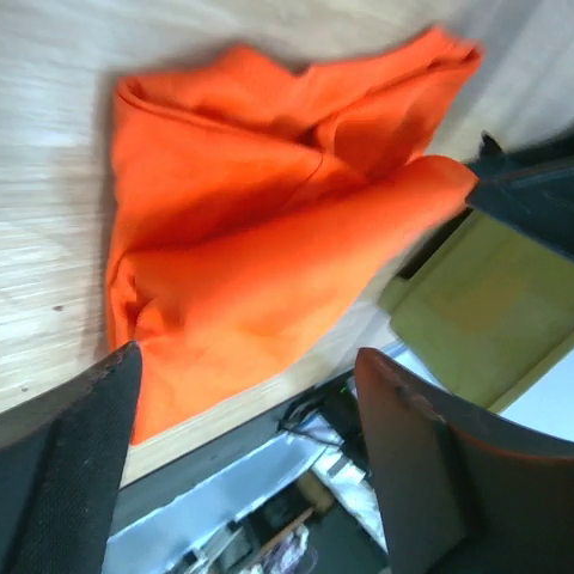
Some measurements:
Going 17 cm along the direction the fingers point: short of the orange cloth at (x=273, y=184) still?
No.
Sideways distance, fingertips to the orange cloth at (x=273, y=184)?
0.9 cm to the right.
